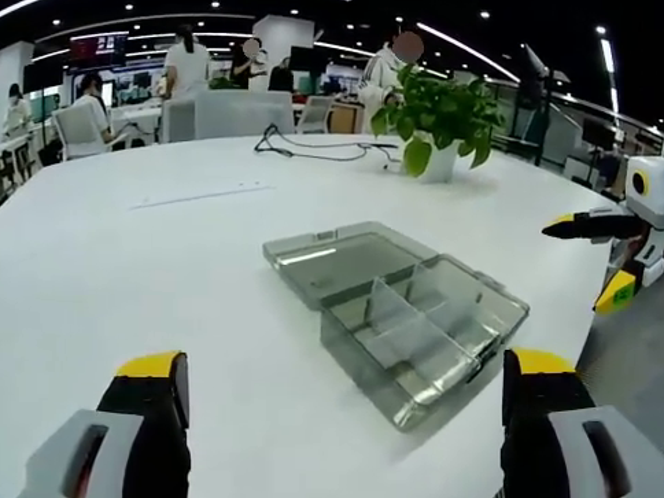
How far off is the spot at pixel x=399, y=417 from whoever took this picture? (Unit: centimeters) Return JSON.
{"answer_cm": 17.2}

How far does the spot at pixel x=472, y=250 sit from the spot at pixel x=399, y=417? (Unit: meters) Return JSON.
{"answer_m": 0.311}

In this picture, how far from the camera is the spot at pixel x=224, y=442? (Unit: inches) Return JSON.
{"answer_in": 5.9}

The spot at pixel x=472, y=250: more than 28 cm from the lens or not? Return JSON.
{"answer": true}

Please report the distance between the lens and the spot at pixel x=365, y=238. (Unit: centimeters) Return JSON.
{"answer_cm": 36.2}

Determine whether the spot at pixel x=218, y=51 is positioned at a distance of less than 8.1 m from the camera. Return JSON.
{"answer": true}

